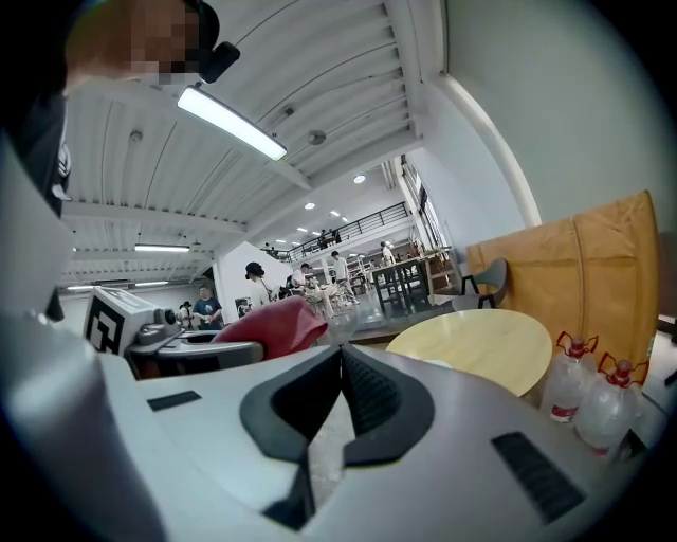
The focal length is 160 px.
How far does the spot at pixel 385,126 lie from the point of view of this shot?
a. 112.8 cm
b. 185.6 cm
b. 185.6 cm
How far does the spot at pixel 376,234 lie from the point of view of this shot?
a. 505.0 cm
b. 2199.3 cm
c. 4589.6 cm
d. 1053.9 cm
a. 505.0 cm
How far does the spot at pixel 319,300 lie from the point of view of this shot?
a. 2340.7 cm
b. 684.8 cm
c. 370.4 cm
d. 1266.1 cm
c. 370.4 cm
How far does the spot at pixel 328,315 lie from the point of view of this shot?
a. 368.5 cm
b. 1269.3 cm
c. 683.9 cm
a. 368.5 cm
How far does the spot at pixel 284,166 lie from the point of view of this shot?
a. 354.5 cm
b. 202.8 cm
b. 202.8 cm
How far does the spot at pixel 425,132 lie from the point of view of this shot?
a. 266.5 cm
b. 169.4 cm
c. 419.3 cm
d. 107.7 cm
b. 169.4 cm
